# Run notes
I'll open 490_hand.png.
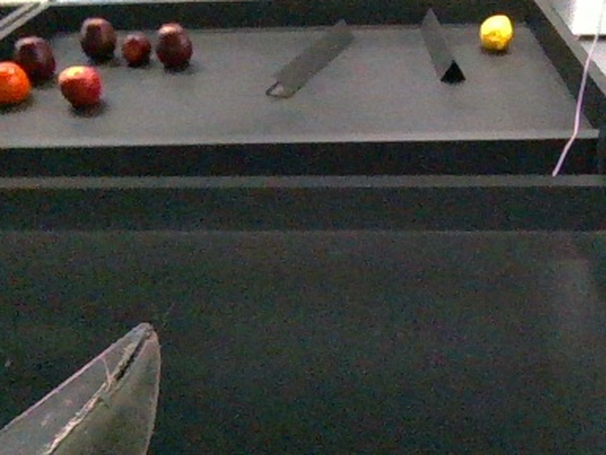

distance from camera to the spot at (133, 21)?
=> approx. 146.2 cm
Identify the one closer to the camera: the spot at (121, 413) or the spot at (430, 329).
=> the spot at (121, 413)
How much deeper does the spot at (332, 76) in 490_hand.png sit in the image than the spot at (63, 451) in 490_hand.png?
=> approx. 112.9 cm
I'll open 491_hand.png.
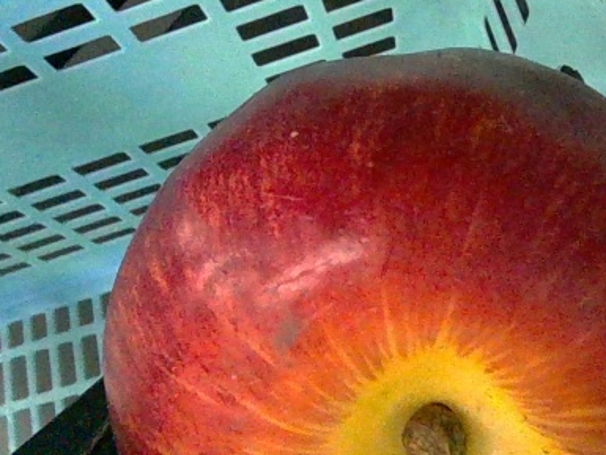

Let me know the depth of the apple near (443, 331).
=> approx. 6.0 cm
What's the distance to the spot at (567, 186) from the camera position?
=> approx. 5.9 cm
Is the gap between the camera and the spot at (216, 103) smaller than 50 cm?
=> yes
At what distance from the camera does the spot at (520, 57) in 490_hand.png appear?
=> approx. 123.6 cm
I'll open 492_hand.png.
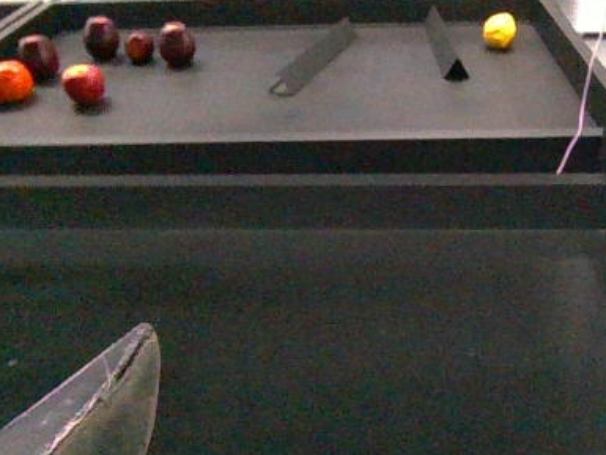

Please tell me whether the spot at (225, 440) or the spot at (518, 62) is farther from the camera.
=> the spot at (518, 62)
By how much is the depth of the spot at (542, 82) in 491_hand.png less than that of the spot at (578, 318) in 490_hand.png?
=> 58.3 cm
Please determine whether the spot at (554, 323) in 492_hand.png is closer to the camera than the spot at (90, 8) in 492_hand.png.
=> yes
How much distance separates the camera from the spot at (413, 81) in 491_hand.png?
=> approx. 6.5 cm
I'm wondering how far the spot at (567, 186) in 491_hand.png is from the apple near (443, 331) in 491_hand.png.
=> approx. 1.9 cm
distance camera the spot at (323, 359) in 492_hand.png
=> approx. 62.6 cm
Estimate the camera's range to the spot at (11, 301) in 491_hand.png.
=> approx. 33.9 cm
